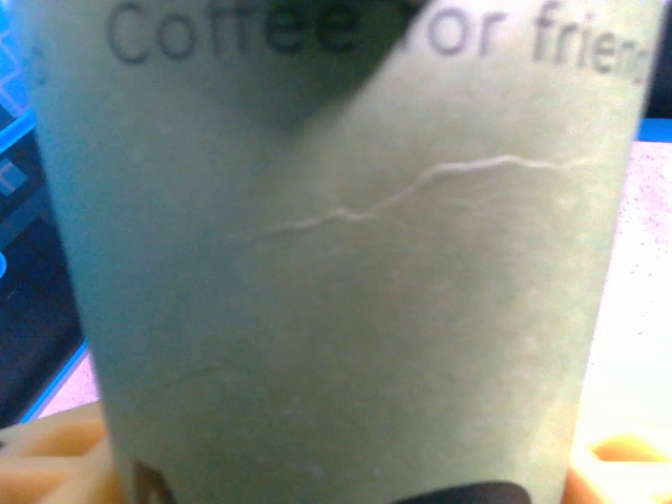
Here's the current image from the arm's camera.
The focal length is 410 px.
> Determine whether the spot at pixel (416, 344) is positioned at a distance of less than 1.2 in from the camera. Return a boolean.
false
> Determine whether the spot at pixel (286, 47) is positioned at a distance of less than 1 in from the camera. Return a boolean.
false
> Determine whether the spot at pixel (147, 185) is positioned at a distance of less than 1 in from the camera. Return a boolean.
false
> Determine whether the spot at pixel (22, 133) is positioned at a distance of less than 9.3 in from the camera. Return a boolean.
false
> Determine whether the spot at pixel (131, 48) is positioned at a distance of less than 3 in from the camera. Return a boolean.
true
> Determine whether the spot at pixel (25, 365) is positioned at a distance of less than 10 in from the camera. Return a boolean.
false
